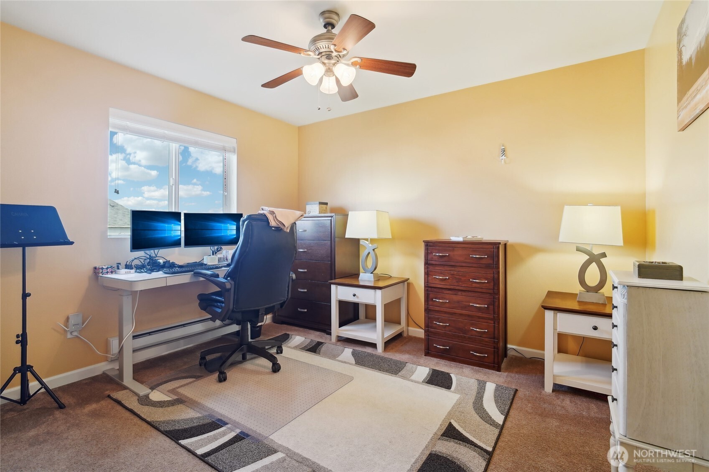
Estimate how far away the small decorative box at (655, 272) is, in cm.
133.5
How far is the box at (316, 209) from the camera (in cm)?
366.1
